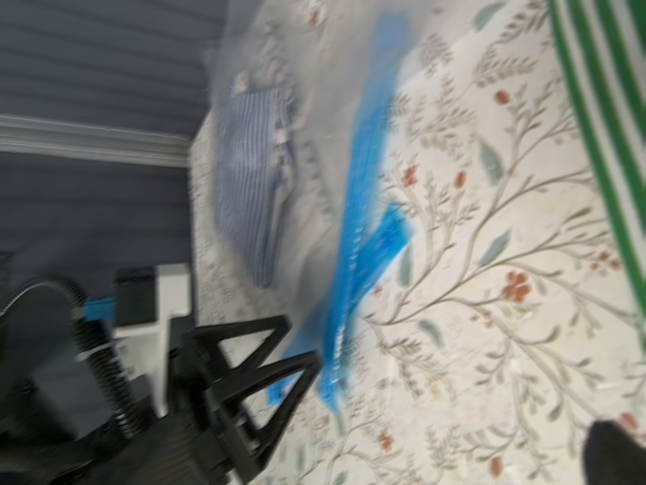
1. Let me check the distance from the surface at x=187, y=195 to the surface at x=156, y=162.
My estimate is 85 millimeters.
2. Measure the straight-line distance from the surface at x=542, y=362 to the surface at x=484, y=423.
Somewhere around 54 millimeters.
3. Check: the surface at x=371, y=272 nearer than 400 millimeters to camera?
Yes.
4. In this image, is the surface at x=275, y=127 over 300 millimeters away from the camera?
Yes.
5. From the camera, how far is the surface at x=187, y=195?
932 millimeters.
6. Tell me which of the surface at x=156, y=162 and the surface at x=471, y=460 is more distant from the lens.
The surface at x=156, y=162 lies farther out.
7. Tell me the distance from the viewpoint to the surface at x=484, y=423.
226 millimeters or so.
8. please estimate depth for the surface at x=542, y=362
About 192 millimeters from the camera.
